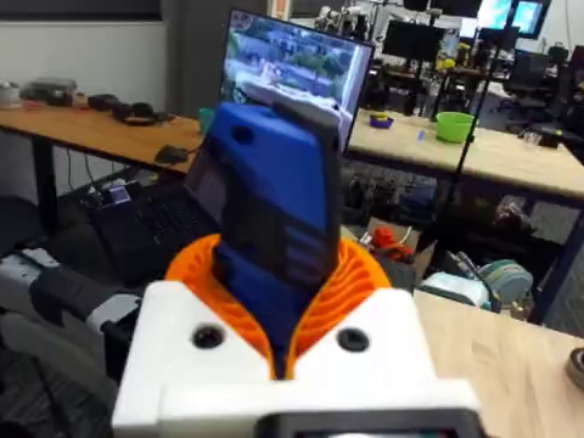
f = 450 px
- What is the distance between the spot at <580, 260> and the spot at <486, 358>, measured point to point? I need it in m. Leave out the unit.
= 2.778
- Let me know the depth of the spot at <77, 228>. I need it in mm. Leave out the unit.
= 2526
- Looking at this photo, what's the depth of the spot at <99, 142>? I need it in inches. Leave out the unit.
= 66.4
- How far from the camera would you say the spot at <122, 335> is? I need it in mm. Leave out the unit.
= 422
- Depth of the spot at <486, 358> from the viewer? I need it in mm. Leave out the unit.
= 787
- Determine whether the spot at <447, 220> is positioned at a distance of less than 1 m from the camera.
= No
